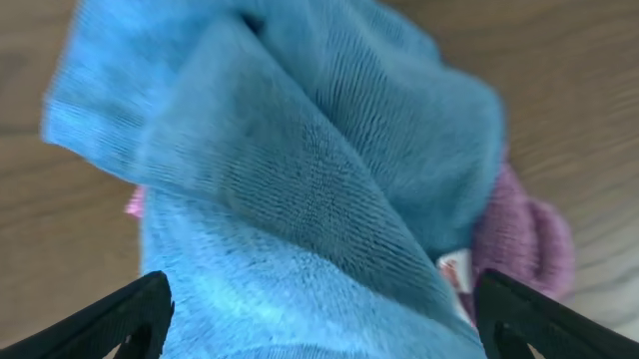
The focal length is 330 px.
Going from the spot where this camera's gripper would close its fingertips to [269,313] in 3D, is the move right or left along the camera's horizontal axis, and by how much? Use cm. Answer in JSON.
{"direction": "left", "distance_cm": 2.2}

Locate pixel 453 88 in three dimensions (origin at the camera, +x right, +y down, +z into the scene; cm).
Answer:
(5.6, -3.7, 13.1)

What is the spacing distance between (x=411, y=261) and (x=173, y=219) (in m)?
0.105

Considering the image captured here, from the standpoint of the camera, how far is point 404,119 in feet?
0.420

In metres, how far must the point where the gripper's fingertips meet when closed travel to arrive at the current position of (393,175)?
0.057

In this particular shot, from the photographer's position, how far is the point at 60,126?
18.6 cm

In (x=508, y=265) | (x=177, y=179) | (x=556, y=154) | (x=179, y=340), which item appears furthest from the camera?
(x=556, y=154)

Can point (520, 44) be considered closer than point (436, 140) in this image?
No

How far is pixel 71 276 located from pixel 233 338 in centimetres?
9.9

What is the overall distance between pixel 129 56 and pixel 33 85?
0.188 ft

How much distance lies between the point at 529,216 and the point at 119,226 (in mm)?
204

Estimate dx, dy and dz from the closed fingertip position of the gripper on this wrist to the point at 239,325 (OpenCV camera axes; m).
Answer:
(-0.039, 0.039, 0.067)

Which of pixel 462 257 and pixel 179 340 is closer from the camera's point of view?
pixel 462 257

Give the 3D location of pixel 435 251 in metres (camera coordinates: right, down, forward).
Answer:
(0.047, 0.029, 0.128)

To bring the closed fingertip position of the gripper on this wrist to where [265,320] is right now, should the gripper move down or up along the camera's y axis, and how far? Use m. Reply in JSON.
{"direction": "down", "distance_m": 0.033}

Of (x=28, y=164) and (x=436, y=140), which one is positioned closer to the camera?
(x=436, y=140)

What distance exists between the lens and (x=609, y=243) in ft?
0.638

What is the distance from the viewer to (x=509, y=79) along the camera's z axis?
0.201 meters

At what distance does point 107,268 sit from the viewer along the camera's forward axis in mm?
180

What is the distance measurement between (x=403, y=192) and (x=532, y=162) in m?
0.121

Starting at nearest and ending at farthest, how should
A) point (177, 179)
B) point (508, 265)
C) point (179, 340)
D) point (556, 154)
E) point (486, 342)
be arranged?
point (486, 342)
point (508, 265)
point (177, 179)
point (179, 340)
point (556, 154)

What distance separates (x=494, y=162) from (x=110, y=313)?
13.3 centimetres

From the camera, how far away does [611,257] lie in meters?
0.194

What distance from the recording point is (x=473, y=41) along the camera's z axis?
20.2cm

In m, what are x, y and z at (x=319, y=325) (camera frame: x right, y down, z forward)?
(0.001, 0.065, 0.142)

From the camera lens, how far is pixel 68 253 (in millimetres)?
180

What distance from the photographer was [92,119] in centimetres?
18.7
